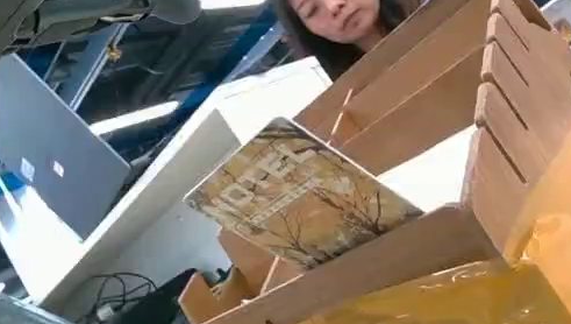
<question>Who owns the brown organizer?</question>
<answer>The photo does not show who owns the brown organizer.</answer>
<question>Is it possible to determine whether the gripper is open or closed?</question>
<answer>No, it is not clear.</answer>
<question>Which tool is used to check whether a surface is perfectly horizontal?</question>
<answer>A spirit level.</answer>
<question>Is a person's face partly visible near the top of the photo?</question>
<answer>Yes, it is.</answer>
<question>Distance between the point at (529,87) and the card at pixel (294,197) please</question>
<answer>around 8.9 cm</answer>
